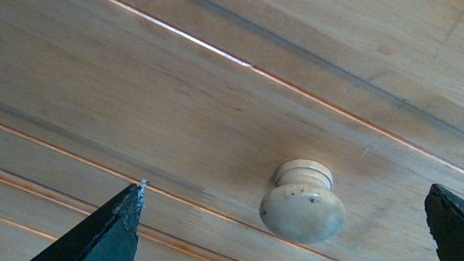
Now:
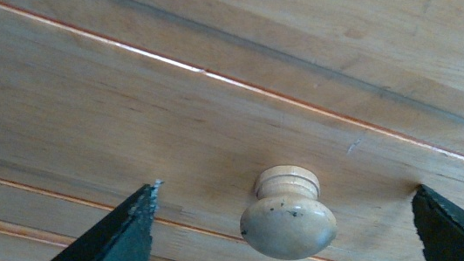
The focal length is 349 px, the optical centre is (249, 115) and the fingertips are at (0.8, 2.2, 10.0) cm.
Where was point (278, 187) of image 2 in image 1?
[297, 177]
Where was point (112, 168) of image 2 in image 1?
[148, 144]
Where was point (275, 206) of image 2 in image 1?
[295, 191]
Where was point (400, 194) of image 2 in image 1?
[403, 199]
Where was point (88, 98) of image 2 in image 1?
[145, 77]
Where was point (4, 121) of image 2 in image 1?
[65, 89]
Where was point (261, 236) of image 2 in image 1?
[279, 217]
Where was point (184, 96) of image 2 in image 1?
[230, 86]
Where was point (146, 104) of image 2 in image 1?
[195, 89]
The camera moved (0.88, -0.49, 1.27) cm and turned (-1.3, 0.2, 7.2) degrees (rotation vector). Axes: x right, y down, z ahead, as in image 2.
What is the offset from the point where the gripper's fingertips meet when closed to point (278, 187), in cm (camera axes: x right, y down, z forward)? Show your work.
In image 1: (297, 177)
Lens distortion: small
Corrected for the turn = (297, 177) rotated by (1.3, -0.2, -7.2) degrees = (302, 162)
Shift in y = 162 − 187 = -25 px
Pixels from centre = 162 − 115 = 47 px
Depth = (focal length × move down − pixels from centre × move ahead) / shift = (349 × (-0.49) − 47 × 1.27) / (-25) = (-171.01 − 59.69) / (-25) = -230.7 / (-25) = 9.2 cm
Right of the camera = (x − centre x) × depth / focal length = (278 − 249) × 9.2 / 349 = 0.8 cm
Down from the camera = (y − centre y) × depth / focal length = (187 − 115) × 9.2 / 349 = 1.9 cm
From the fingertips = (right, down, depth) − fingertips = (0.8, 1.9, 9.2) − (0.8, 2.2, 10.0) = (0.0, -0.3, -0.8) cm
Between the fingers? yes
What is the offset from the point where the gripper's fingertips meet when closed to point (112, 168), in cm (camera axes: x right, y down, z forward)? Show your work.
In image 1: (148, 144)
Lens distortion: small
Corrected for the turn = (148, 144) rotated by (1.3, -0.2, -7.2) degrees = (151, 149)
Shift in x = 151 − 112 = 39 px
Pixels from centre = 151 − 249 = -98 px
Depth = (focal length × move right − pixels from centre × move ahead) / shift = (349 × 0.88 − (-98) × 1.27) / 39 = (307.12 − (-124.46)) / 39 = 431.58 / 39 = 11.1 cm
Right of the camera = (x − centre x) × depth / focal length = (112 − 249) × 11.1 / 349 = -4.4 cm
Down from the camera = (y − centre y) × depth / focal length = (168 − 115) × 11.1 / 349 = 1.7 cm
From the fingertips = (right, down, depth) − fingertips = (-4.4, 1.7, 11.1) − (0.8, 2.2, 10.0) = (-5.2, -0.5, 1.1) cm
Between the fingers? no
